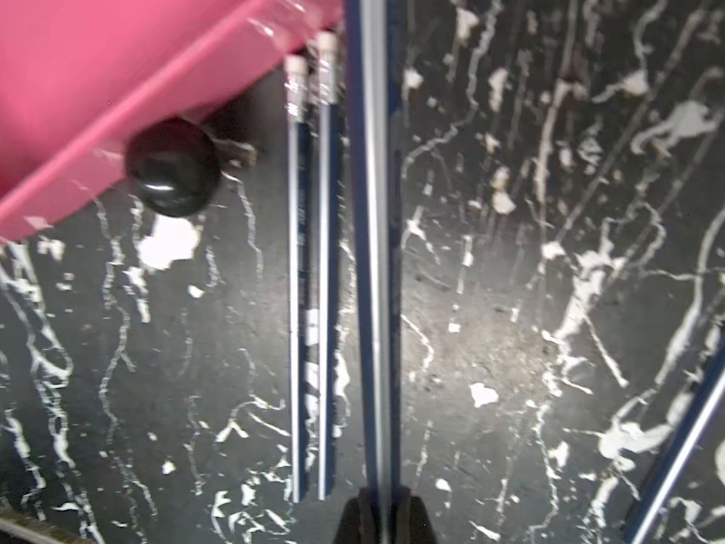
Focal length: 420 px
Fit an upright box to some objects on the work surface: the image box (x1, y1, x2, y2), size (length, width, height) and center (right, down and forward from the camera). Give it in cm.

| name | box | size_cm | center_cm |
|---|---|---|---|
| black ball | [125, 118, 222, 217] | [2.6, 2.1, 3.7] | [-5.6, -3.5, 14.9] |

